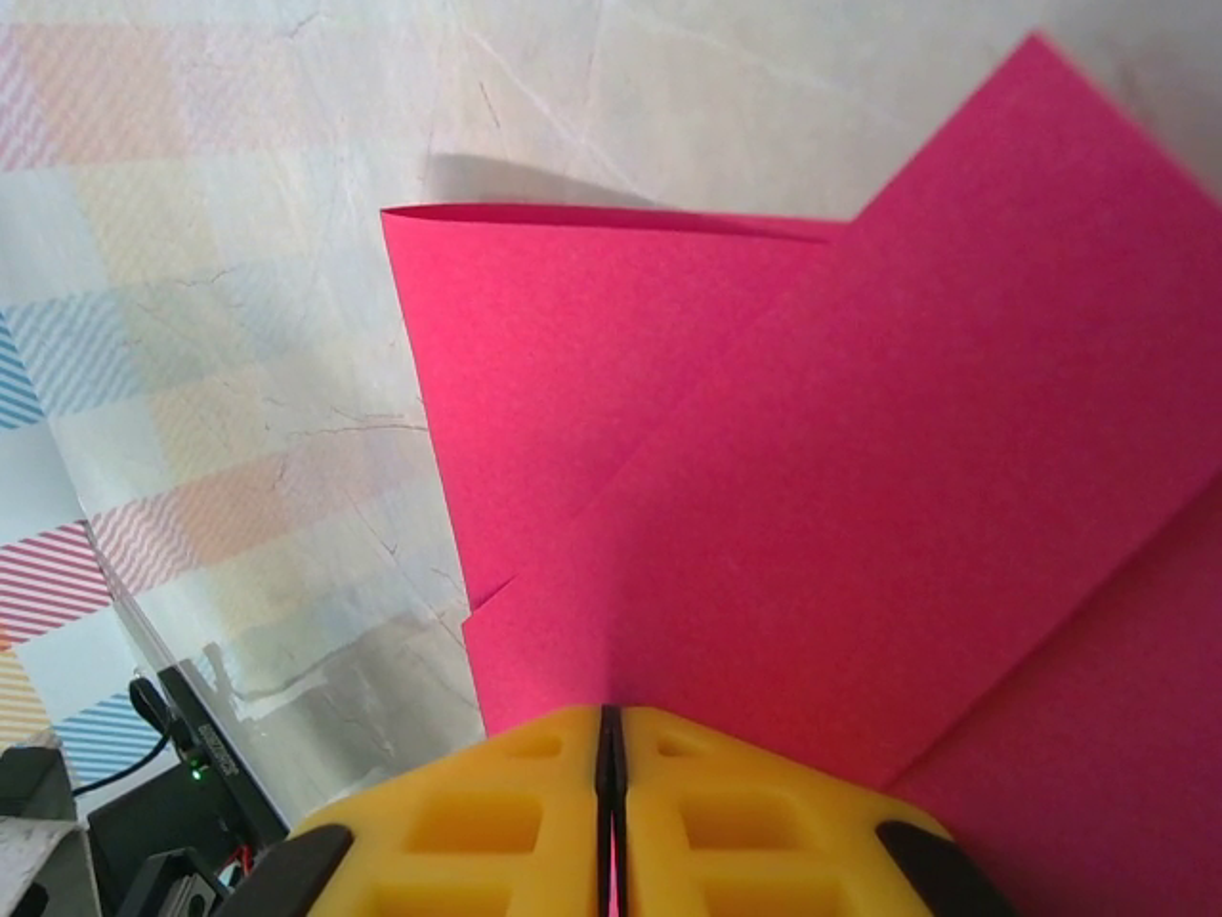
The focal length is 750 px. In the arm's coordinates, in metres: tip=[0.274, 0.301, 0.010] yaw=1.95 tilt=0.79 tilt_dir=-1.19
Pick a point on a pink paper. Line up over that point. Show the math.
Pink paper: at (940, 444)
Where the gripper would land: (624, 735)
Gap right in the image ≈ 0.031 m
Gap up in the image ≈ 0.051 m
Image right, in the arm's axes = (cos(yaw), sin(yaw)) = (cos(1.95), sin(1.95)) = (-0.370, 0.929)
Image up, in the arm's axes = (-sin(yaw), cos(yaw)) = (-0.929, -0.370)
Move = gap right · image right + gap up · image up = 0.031 · (-0.370, 0.929) + 0.051 · (-0.929, -0.370) = (-0.059, 0.010) m
Goal = tip + move = (0.274, 0.301) + (-0.059, 0.010) = (0.215, 0.311) m
Distance to move = √((-0.059)² + 0.010²) = 0.060 m
Lined up already (within 0.02 m)? 0.060 ≥ 0.02, so no
